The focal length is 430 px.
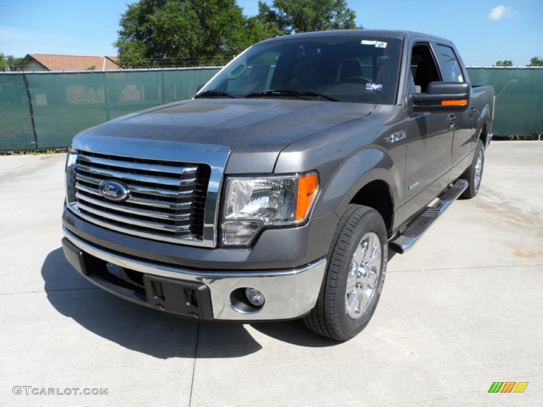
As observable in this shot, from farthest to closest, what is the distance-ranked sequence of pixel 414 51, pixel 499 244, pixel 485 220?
1. pixel 485 220
2. pixel 499 244
3. pixel 414 51

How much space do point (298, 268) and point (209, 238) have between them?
445 mm

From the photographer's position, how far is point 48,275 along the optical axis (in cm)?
356

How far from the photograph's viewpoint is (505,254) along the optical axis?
393cm

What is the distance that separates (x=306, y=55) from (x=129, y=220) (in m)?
2.00

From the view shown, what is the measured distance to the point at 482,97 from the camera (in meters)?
5.24

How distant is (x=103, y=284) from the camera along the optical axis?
7.98 feet

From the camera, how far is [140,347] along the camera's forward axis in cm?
259

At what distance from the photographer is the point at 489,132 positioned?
239 inches

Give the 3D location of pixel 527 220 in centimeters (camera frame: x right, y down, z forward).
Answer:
(294, 19, 494)

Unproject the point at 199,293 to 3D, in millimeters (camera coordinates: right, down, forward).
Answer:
(-340, 425, 2020)

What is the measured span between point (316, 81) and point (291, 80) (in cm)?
21

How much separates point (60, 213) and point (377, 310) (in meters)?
4.05

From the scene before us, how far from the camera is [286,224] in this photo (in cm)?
199

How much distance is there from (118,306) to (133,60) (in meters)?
26.6

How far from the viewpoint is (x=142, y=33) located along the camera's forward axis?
3061cm

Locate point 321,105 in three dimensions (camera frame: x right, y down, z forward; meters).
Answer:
(0.32, -0.63, 2.77)

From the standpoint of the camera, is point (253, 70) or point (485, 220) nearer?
point (253, 70)

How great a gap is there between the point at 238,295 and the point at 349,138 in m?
1.01

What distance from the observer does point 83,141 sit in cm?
249

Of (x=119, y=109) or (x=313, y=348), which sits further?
(x=119, y=109)

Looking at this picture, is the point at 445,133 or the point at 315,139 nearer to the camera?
the point at 315,139

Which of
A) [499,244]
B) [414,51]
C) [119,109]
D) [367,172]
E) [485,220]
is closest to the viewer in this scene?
[367,172]
